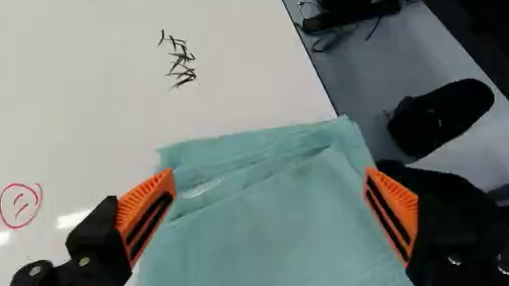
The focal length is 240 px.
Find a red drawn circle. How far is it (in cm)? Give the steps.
Pixel: (21, 205)
Edge pixels: (20, 183), (20, 228)
Size in pixels = 228 - 183 = 45 px
Actual size: about 4.8 cm
Depth = focal length * actual size / size in pixels = 240 * 4.8 / 45 = 25.6 cm
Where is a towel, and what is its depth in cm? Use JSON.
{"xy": [272, 247], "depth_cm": 21.7}
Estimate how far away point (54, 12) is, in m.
0.37
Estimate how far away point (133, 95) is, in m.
0.30
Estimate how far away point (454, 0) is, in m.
0.52
